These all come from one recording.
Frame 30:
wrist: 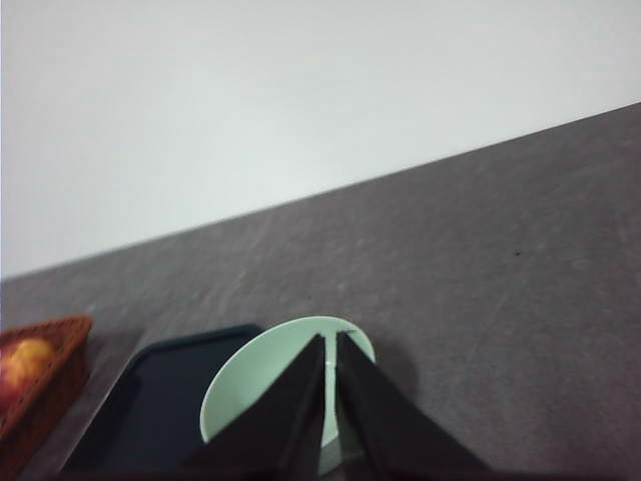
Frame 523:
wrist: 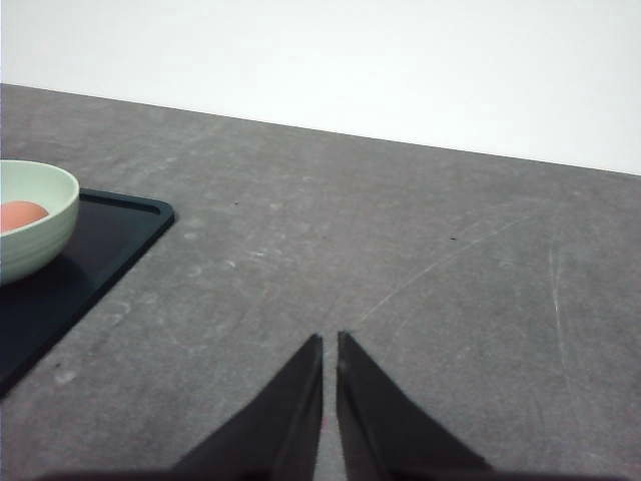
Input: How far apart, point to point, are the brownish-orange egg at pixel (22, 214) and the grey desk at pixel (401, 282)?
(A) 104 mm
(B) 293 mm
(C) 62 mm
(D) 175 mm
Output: B
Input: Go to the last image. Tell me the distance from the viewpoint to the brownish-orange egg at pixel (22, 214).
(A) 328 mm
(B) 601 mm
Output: A
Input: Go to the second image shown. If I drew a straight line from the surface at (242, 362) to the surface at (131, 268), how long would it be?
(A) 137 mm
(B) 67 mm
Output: A
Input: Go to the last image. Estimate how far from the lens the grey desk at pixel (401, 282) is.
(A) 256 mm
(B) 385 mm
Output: B
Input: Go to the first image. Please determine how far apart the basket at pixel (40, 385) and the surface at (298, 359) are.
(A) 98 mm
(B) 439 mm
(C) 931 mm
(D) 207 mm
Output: B
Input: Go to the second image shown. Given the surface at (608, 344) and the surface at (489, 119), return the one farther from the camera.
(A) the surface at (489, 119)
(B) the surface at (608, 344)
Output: A
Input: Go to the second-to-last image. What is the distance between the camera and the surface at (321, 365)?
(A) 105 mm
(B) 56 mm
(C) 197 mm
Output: A
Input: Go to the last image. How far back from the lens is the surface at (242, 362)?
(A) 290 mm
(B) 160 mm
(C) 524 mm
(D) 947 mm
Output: A
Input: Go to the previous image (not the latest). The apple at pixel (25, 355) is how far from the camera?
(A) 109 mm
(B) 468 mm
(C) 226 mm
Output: B
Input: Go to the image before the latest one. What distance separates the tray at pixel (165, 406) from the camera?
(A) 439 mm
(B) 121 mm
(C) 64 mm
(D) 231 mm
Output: A
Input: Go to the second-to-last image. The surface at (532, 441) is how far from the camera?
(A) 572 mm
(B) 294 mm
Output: B
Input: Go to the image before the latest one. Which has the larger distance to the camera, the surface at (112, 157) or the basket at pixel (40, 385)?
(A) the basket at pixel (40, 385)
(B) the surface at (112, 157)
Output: B
